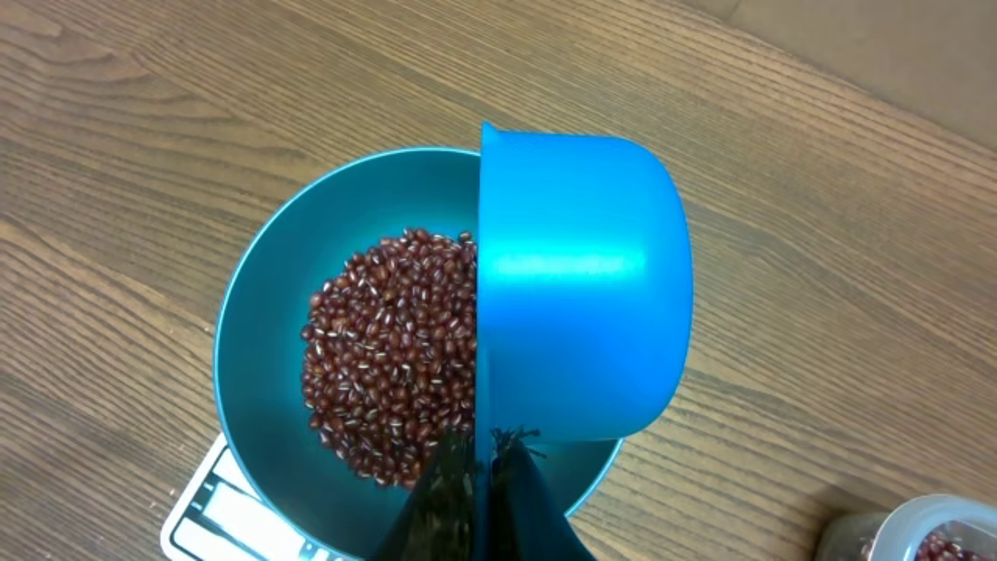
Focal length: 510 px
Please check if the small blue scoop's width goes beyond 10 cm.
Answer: no
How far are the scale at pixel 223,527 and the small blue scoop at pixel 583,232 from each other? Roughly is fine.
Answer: 25 cm
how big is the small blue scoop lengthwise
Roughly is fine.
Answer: 7 cm
